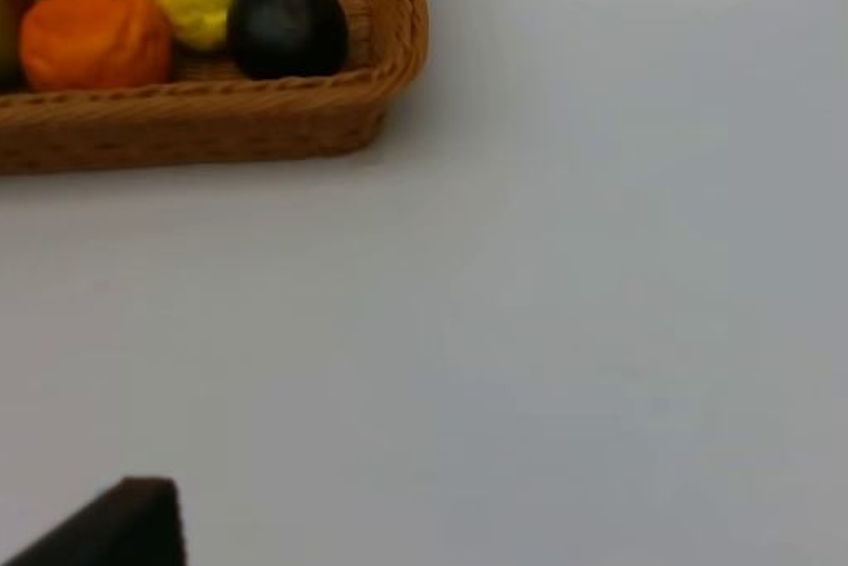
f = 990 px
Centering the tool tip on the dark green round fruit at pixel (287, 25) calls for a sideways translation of 11.9 centimetres left.
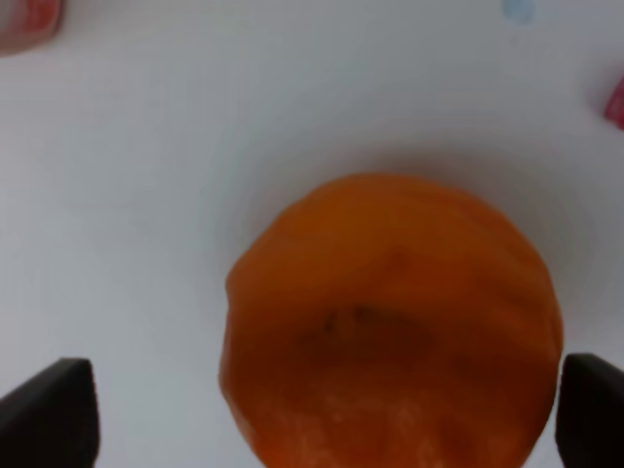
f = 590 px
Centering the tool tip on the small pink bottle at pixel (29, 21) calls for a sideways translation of 6.9 centimetres left.
